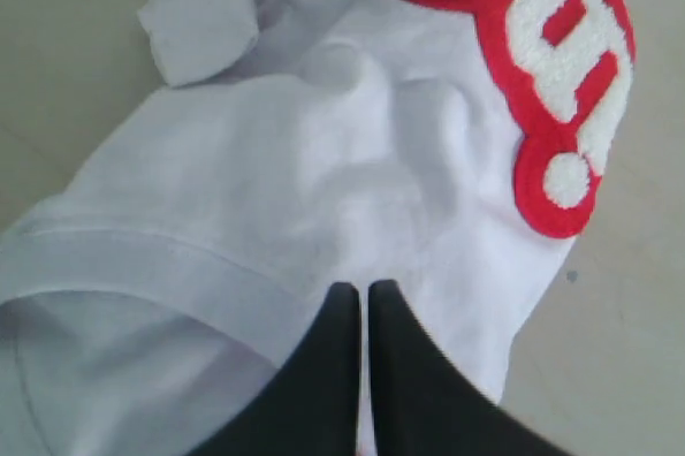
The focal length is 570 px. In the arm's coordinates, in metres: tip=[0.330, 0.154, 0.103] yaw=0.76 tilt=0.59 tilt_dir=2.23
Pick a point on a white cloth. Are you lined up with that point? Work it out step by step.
White cloth: pixel (349, 153)
Spot straight below the gripper: (346, 315)
Offset right in the picture ≈ -0.004 m
Offset up in the picture ≈ 0.047 m
Picture right, in the arm's axes = (cos(yaw), sin(yaw)) = (cos(0.76), sin(0.76)) = (0.725, 0.689)
Picture up, in the arm's axes = (-sin(yaw), cos(yaw)) = (-0.689, 0.725)
Move = offset right · picture right + offset up · picture up = -0.004 · (0.725, 0.689) + 0.047 · (-0.689, 0.725) = (-0.035, 0.031) m
Target = tip + move = (0.330, 0.154) + (-0.035, 0.031) = (0.295, 0.185) m
Length of the move = √((-0.035)² + 0.031²) = 0.047 m
Lined up (within 0.02 m)? 0.047 ≥ 0.02, so no
